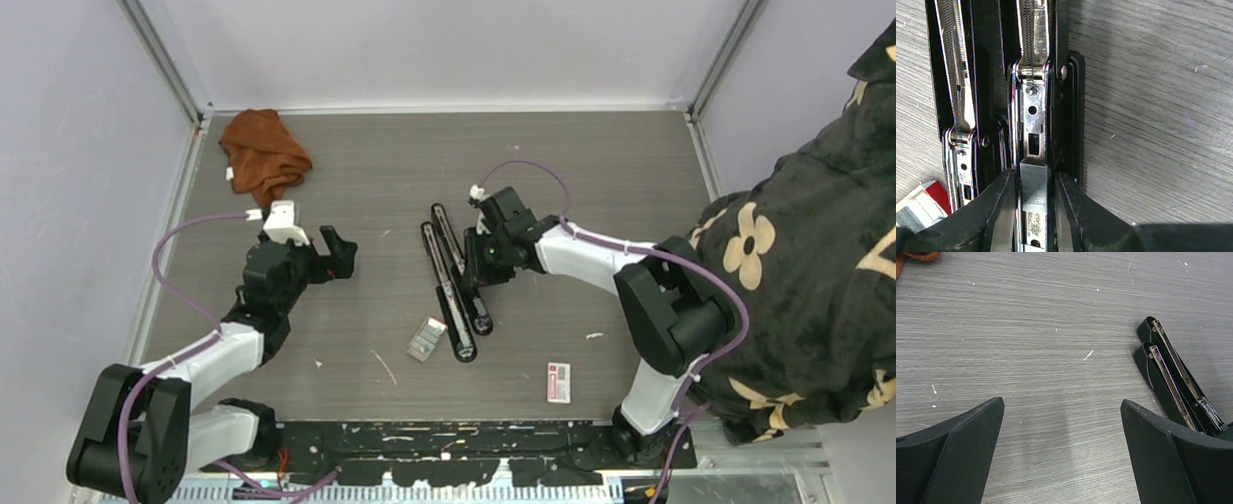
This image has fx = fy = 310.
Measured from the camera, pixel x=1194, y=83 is 5.2 in away.
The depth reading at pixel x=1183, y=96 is 5.3 in.
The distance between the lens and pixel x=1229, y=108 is 5.2 in.
